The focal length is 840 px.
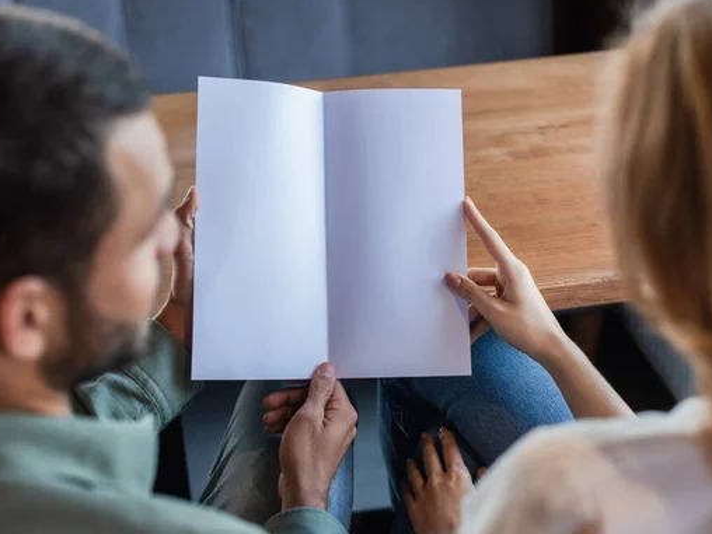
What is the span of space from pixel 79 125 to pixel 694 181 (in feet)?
1.08

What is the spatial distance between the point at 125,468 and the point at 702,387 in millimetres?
353

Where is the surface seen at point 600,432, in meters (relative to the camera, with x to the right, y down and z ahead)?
(0.14, 0.10, 0.49)

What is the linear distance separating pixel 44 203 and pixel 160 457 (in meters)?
0.73

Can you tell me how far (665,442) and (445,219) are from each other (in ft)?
1.23

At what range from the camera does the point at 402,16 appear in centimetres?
160

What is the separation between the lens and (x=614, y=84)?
19.8 inches

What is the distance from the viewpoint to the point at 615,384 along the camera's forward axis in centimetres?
156

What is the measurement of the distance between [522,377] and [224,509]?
0.34 meters

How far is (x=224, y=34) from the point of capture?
1.55 m

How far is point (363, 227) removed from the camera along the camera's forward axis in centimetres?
81

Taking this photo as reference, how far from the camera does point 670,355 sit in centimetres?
146

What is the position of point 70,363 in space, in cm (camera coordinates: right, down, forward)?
(-18, 6, 51)

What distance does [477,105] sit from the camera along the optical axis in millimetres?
1087

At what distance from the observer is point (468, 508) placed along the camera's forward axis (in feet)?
1.82

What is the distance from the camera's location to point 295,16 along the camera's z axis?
1563mm

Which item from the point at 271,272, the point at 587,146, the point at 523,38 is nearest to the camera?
the point at 271,272

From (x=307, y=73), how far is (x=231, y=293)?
0.91 meters

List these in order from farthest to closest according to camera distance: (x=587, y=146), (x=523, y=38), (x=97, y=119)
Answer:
(x=523, y=38)
(x=587, y=146)
(x=97, y=119)

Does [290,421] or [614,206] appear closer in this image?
[614,206]

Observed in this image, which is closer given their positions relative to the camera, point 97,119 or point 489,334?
point 97,119

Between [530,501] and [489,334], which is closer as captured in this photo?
[530,501]

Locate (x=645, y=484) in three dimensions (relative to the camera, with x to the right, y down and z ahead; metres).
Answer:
(0.16, 0.12, 0.47)
